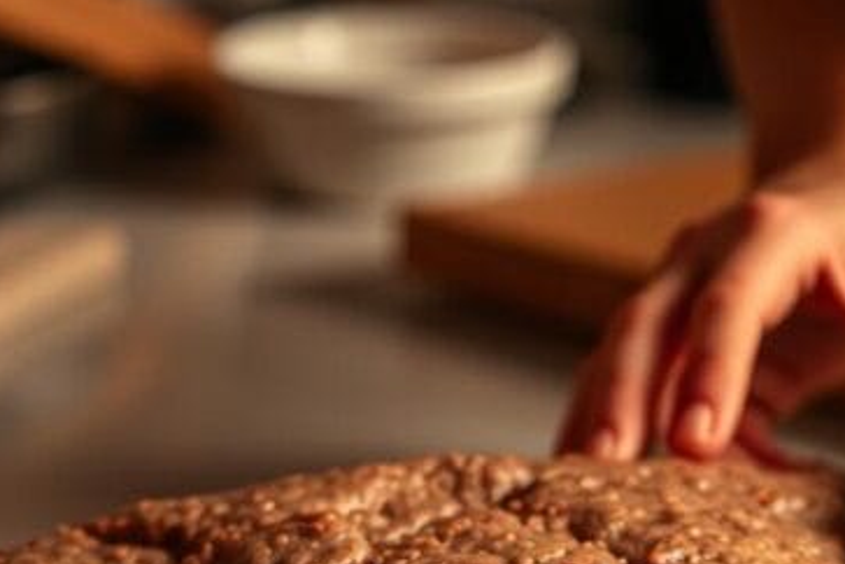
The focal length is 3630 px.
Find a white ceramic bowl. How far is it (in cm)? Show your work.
Location: (394, 94)
Opposite edges: (229, 85), (566, 94)
Apparent span = sqrt((566 - 229)^2 + (94 - 85)^2) = 337 px
Physical span: about 15.1 cm
Distance = focal length * physical span / apparent span = 3630 * 15.1 / 337 = 162.6 cm
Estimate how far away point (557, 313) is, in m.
1.44
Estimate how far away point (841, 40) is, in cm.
126.9
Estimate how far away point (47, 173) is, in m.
1.67
